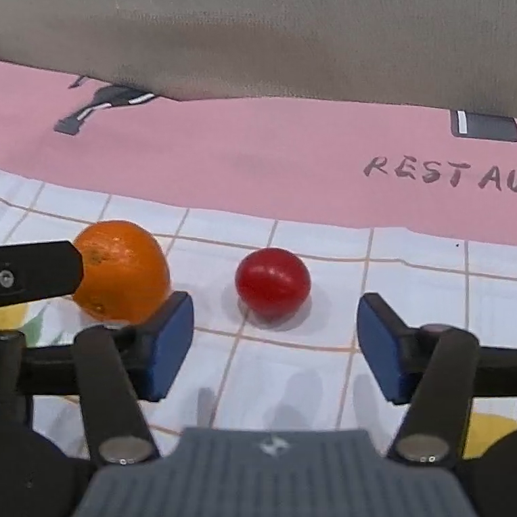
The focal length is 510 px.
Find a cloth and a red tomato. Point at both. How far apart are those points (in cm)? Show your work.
Cloth: at (507, 229), depth ≈ 23.9 cm
Red tomato: at (270, 278), depth ≈ 20.6 cm
Offset across the image ≈ 12.1 cm
Depth offset = 23.9 - 20.6 = 3.3 cm
Distance = √(offset across the image² + depth offset²) = √(12.1² + 3.3²) = 12.5 cm
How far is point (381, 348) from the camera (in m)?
0.10
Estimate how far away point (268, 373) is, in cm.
19.5
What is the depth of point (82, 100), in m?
0.35
